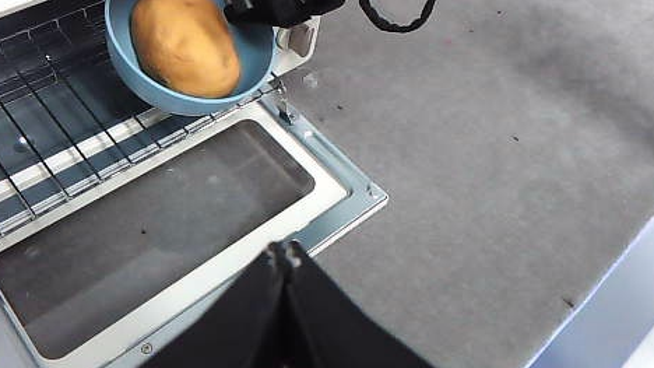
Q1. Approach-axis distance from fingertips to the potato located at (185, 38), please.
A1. Approx. 320 mm.

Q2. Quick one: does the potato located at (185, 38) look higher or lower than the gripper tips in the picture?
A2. The potato located at (185, 38) is higher in the picture.

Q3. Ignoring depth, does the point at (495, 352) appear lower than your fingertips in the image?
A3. Yes.

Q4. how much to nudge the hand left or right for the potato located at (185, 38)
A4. 67 mm left, more or less.

